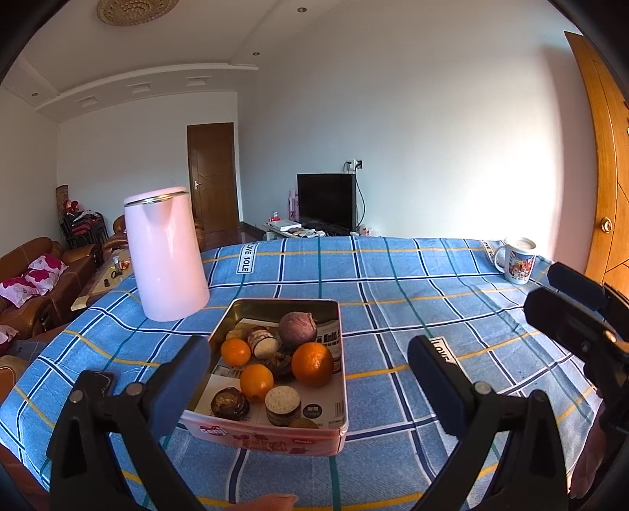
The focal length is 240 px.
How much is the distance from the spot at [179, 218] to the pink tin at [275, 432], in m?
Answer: Somewhere around 0.326 m.
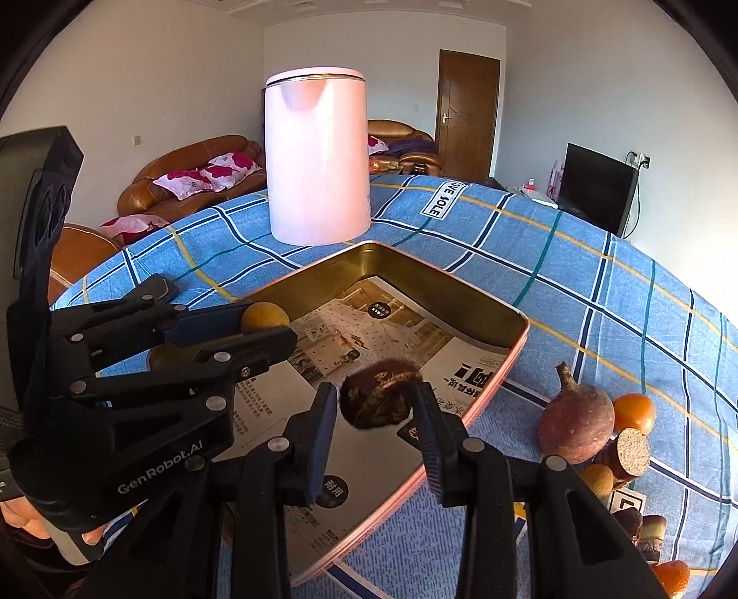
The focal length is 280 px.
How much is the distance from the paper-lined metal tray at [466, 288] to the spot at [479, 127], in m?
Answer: Somewhere around 4.439 m.
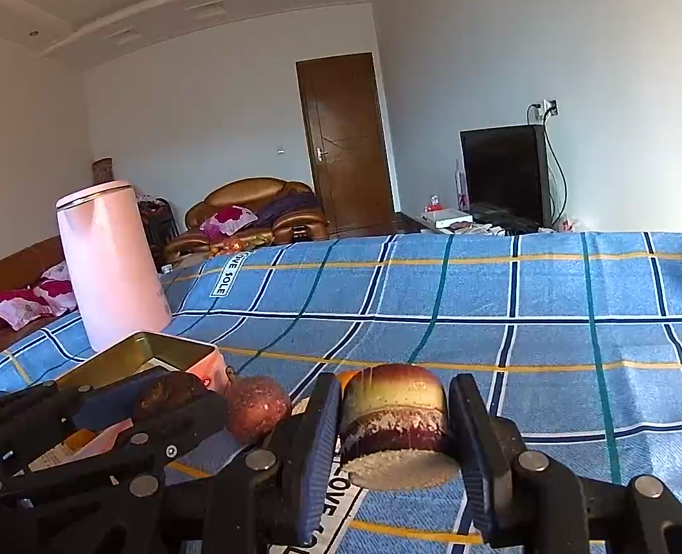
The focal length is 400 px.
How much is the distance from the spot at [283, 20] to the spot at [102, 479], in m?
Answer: Somewhere around 4.868 m.
